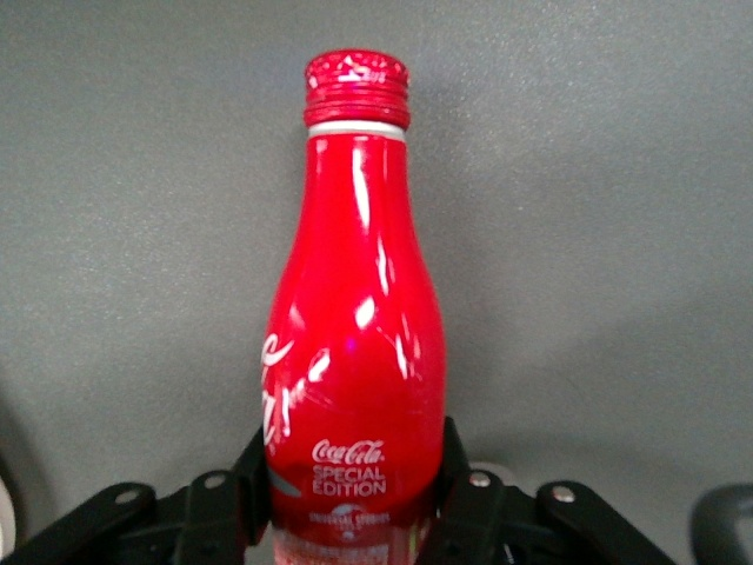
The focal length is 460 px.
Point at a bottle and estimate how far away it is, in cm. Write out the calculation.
Position in the image: (354, 344)
Edges: (272, 307), (437, 307)
Apparent size = 437 - 272 = 165 px
Actual size ~ 4.2 cm
Depth = focal length * actual size / apparent size = 460 * 4.2 / 165 = 11.7 cm
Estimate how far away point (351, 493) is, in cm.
11.0
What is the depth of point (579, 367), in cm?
15.2
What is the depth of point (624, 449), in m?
0.154
